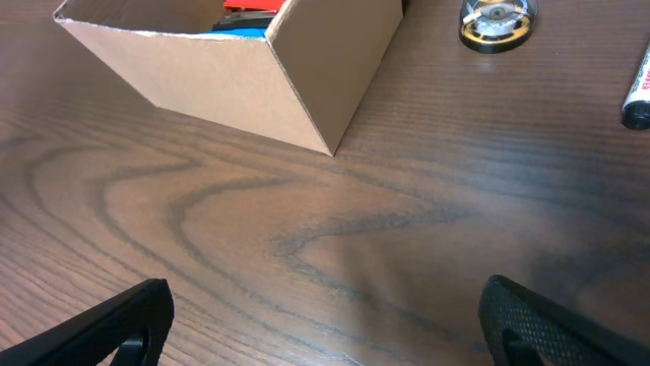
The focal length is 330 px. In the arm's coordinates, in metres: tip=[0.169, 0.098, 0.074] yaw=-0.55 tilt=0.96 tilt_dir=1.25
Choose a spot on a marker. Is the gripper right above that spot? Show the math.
Marker: at (637, 102)
Going straight down, the gripper lands at: (375, 328)
Error right in the picture ≈ 0.142 m
Error up in the picture ≈ 0.101 m
Picture right, in the arm's axes = (cos(yaw), sin(yaw)) = (cos(-0.55), sin(-0.55)) = (0.853, -0.523)
Picture up, in the arm's axes = (-sin(yaw), cos(yaw)) = (0.523, 0.853)
Move = error right × picture right + error up × picture up = 0.142 × (0.853, -0.523) + 0.101 × (0.523, 0.853) = (0.174, 0.012) m
Target = tip + move = (0.169, 0.098) + (0.174, 0.012) = (0.343, 0.110) m
Length of the move = √(0.174² + 0.012²) = 0.174 m
Lined up (within 0.02 m)? 0.174 ≥ 0.02, so no
